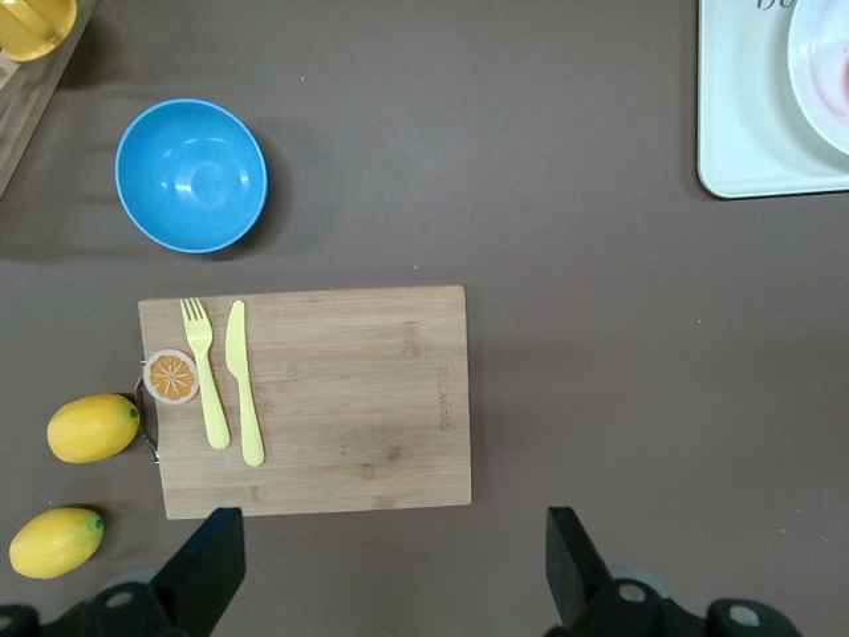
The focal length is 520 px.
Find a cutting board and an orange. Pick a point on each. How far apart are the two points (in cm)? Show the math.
Cutting board: pixel (361, 370), depth ≈ 53.1 cm
Orange: pixel (169, 374), depth ≈ 52.2 cm
Offset in the image plane ≈ 19.6 cm
Depth offset = 53.1 − 52.2 = 0.9 cm
Total distance = √(offset in the image plane² + depth offset²) = √(19.6² + 0.9²) = 19.6 cm
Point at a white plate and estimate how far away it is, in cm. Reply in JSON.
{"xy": [817, 40], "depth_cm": 51.0}
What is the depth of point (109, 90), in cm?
49.8
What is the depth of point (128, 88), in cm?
49.8
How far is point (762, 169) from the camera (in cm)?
52.5
